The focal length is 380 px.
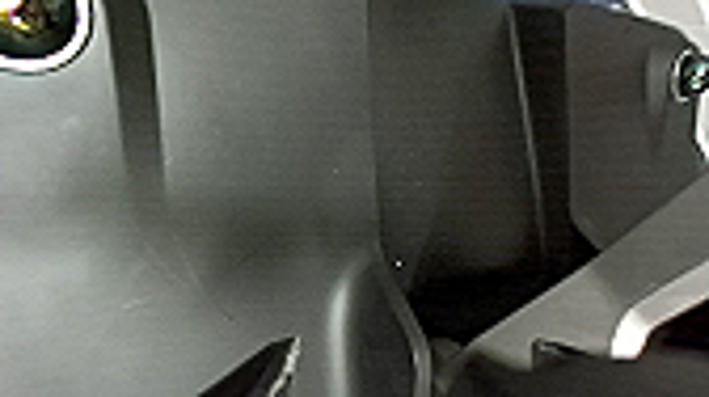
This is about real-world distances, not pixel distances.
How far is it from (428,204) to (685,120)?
0.315 m

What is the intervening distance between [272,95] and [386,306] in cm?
13.7

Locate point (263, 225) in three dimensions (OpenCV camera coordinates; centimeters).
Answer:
(-4.8, 0.9, 21.3)

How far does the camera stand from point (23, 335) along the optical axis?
16.5cm

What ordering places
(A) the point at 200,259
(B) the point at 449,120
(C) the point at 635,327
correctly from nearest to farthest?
(C) the point at 635,327, (A) the point at 200,259, (B) the point at 449,120

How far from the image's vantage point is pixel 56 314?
0.170 m

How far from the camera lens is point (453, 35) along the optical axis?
317mm

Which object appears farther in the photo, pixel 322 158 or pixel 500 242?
pixel 500 242

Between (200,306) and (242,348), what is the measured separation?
0.034 m

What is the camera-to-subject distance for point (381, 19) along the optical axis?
11.39 inches

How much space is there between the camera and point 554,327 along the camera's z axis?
17.2 cm

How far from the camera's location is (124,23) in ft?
0.582

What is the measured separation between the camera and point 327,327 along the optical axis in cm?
22.7

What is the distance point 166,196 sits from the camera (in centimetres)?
19.0

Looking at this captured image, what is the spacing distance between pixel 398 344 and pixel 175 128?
165 mm

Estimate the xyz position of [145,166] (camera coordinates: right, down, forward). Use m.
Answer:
(-0.100, -0.021, 0.185)

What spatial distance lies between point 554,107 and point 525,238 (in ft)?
0.389

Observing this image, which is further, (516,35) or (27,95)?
(516,35)

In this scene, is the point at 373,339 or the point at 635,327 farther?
the point at 373,339

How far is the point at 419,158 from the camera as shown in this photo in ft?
0.974

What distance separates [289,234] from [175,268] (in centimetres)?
6.2

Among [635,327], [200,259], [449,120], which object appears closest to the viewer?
[635,327]

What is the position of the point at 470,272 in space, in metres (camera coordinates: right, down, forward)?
(0.101, 0.053, 0.316)
